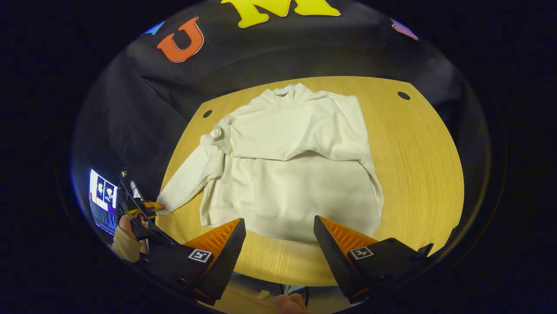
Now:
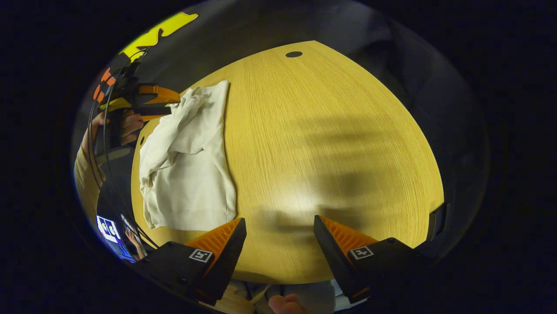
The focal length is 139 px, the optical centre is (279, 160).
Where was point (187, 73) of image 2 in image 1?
[296, 66]
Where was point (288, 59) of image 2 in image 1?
[401, 100]
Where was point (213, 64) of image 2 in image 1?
[327, 69]
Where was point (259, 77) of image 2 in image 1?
[385, 108]
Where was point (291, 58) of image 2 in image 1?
[403, 99]
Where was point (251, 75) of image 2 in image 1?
[376, 101]
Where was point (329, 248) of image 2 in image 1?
on the gripper
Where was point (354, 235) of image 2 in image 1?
on the gripper
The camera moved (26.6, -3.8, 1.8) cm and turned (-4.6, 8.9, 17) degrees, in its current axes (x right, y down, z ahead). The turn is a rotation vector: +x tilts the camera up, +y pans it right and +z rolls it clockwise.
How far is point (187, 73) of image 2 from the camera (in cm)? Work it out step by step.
Match in image 1: (296, 66)
Lens distortion: too large to triangulate
Estimated depth ≈ 38.7 cm
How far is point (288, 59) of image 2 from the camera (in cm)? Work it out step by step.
Match in image 1: (401, 100)
Lens distortion: too large to triangulate
Estimated depth ≈ 32.0 cm
